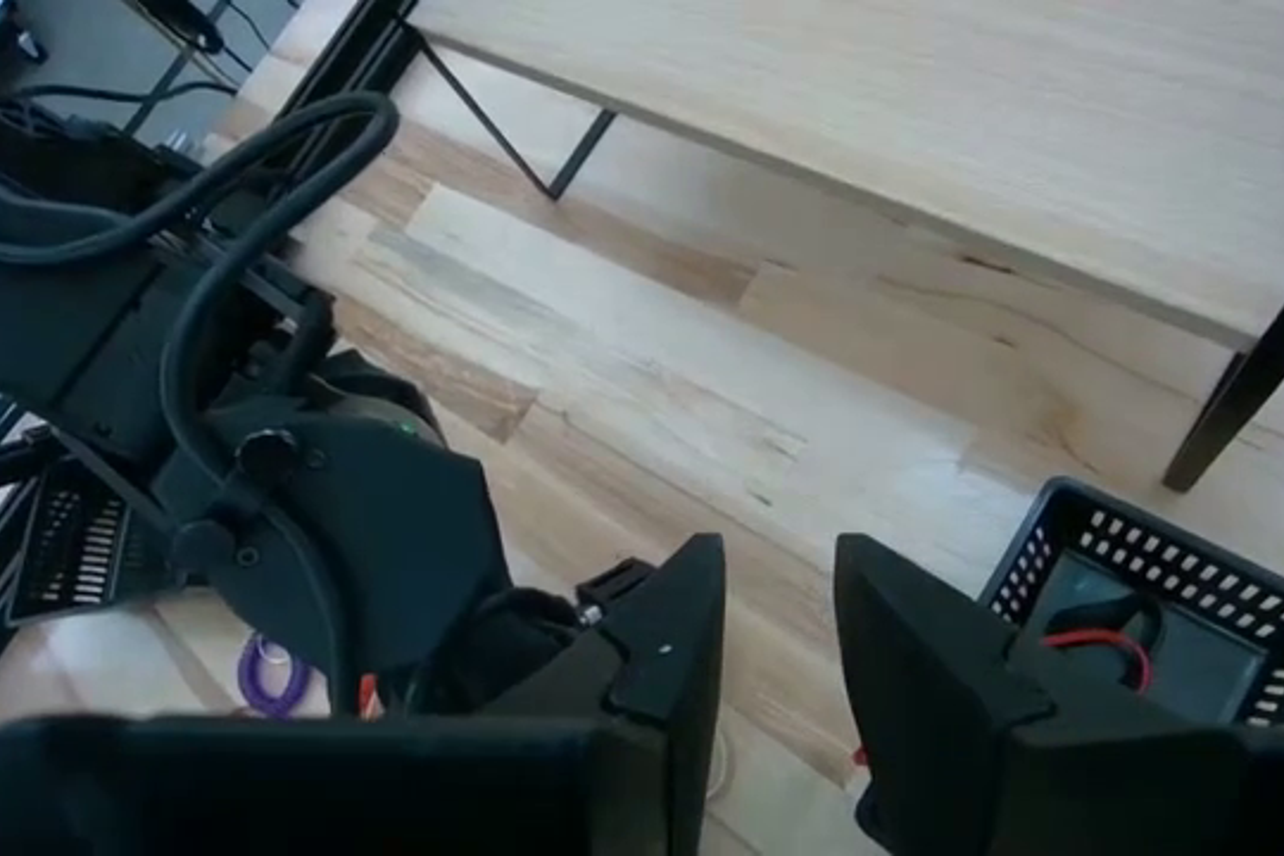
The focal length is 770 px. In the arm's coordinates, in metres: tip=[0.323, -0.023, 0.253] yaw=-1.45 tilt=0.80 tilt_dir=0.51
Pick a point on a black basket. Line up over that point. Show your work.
Black basket: pixel (1263, 657)
Where the gripper would land: (953, 674)
Offset right in the image ≈ 0.117 m
Offset up in the image ≈ 0.003 m
Image right, in the arm's axes = (cos(yaw), sin(yaw)) = (cos(-1.45), sin(-1.45)) = (0.121, -0.993)
Image up, in the arm's axes = (-sin(yaw), cos(yaw)) = (0.993, 0.121)
Move = offset right * image right + offset up * image up = 0.117 * (0.121, -0.993) + 0.003 * (0.993, 0.121) = (0.017, -0.116) m
Target = tip + move = (0.323, -0.023) + (0.017, -0.116) = (0.340, -0.139) m
Distance to move = sqrt(0.017^2 + (-0.116)^2) = 0.117 m
Lined up to begin with (within 0.02 m)? 0.117 >= 0.02, so no
